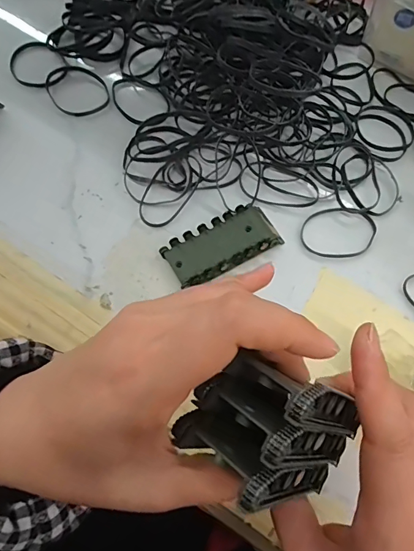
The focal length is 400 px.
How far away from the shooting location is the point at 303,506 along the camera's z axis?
19.0 centimetres

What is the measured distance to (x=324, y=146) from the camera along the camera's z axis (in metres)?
0.374

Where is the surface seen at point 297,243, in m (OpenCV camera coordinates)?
(0.079, -0.027, 0.345)

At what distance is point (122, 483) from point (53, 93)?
0.392m

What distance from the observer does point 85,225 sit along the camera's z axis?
36.2 cm

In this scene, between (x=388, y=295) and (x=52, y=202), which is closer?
(x=388, y=295)

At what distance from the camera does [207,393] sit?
0.526ft

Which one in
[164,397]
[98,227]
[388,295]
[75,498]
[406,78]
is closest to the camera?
[164,397]

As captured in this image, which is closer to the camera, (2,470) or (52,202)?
(2,470)

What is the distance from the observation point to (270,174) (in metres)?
0.378

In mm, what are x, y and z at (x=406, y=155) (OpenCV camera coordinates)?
(196, -117, 387)

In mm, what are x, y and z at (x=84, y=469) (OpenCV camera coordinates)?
(-45, 72, 151)

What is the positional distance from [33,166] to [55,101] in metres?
0.079

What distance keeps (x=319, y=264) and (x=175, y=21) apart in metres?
0.306

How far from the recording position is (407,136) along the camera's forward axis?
0.388m

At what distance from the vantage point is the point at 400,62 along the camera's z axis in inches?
16.56

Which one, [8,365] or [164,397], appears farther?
[8,365]

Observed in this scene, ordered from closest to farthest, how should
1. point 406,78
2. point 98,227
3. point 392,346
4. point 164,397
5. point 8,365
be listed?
point 164,397
point 8,365
point 392,346
point 98,227
point 406,78

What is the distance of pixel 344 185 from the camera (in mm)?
361

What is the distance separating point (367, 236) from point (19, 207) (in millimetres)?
304

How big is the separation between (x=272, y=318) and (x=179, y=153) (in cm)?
28.2

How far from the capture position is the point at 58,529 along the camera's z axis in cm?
19.1

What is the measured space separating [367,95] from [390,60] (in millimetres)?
49
